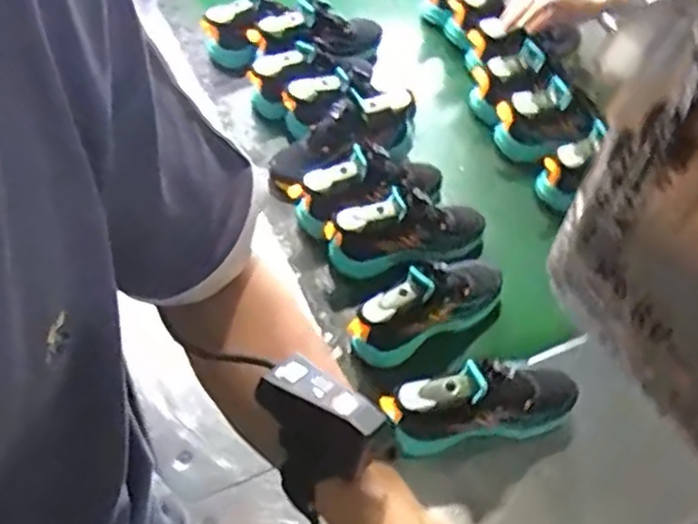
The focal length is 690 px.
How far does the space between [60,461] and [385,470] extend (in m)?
0.164

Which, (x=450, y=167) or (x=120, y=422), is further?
(x=450, y=167)

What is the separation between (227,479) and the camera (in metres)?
0.794

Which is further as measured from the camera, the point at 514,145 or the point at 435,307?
the point at 514,145

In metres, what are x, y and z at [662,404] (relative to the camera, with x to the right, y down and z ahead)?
(0.172, 0.079, 0.382)

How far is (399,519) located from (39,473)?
0.571 feet

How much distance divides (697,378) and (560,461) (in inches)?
20.44

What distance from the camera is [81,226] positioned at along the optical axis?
0.286 m

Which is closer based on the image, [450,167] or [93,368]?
[93,368]

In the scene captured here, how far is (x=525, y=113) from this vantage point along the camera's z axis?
108.9 centimetres

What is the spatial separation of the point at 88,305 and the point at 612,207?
0.894 ft

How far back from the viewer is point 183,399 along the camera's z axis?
82.9 centimetres

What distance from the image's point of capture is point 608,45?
1.389 meters

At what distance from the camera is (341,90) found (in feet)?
3.498

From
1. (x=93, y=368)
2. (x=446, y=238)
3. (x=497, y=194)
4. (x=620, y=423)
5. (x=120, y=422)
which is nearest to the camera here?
(x=93, y=368)

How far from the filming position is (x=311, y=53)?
111.0 centimetres

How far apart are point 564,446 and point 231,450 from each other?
1.281 feet

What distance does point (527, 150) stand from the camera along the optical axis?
3.579ft

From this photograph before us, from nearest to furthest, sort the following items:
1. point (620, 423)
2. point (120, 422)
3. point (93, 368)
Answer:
point (93, 368) < point (120, 422) < point (620, 423)

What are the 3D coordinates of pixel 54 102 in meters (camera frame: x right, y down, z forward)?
(-0.108, -0.059, 0.256)

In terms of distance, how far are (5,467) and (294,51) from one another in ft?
3.036

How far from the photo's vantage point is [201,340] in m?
0.425

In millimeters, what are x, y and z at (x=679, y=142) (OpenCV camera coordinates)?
(156, -56, 328)
